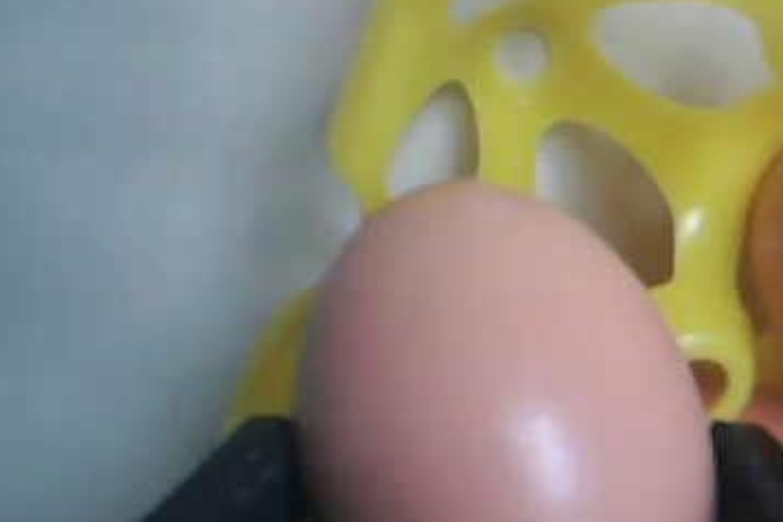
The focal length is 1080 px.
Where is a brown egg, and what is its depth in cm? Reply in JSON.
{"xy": [505, 441], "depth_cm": 9.5}
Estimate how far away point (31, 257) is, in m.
0.16
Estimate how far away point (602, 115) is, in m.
0.15
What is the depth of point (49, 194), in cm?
15.6
